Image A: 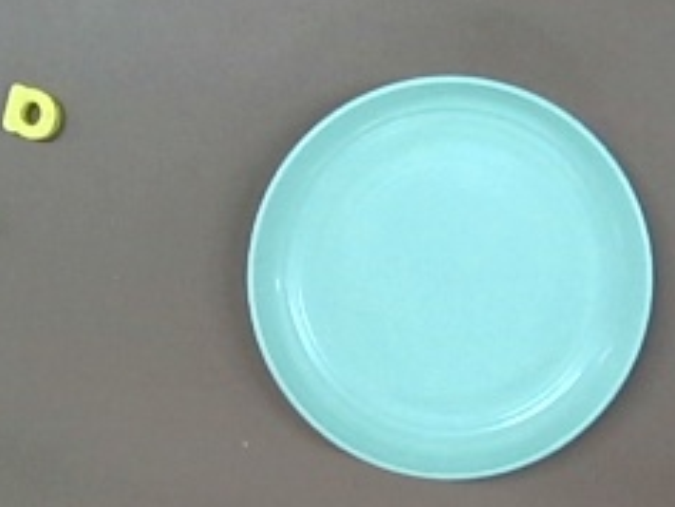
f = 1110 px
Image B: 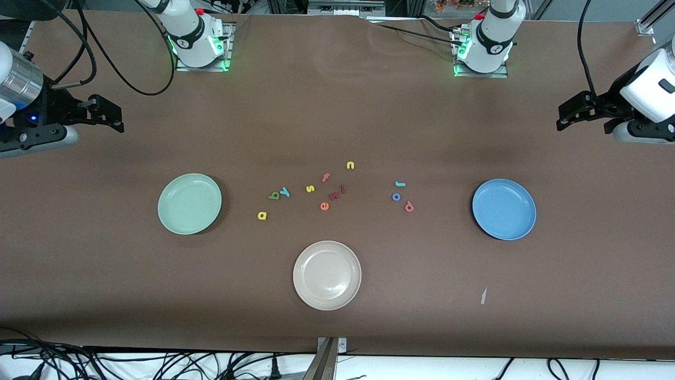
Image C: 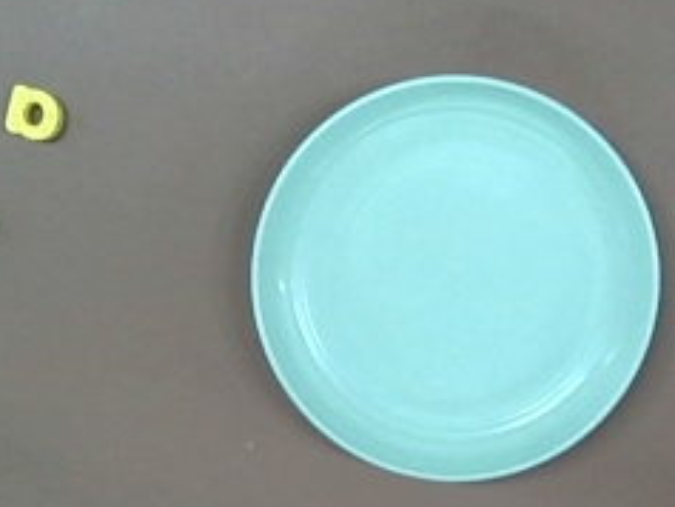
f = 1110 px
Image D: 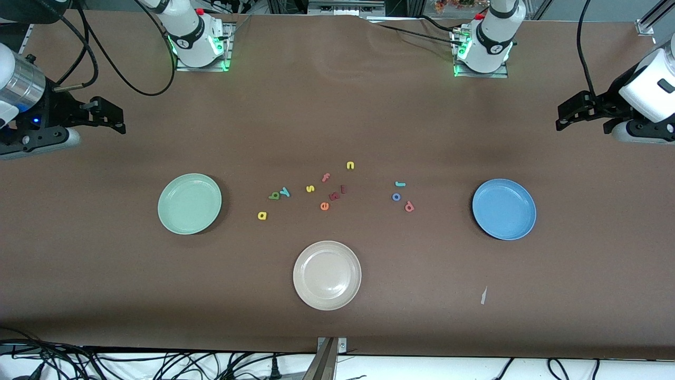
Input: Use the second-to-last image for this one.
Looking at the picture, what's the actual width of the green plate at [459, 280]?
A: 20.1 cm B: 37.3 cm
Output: A
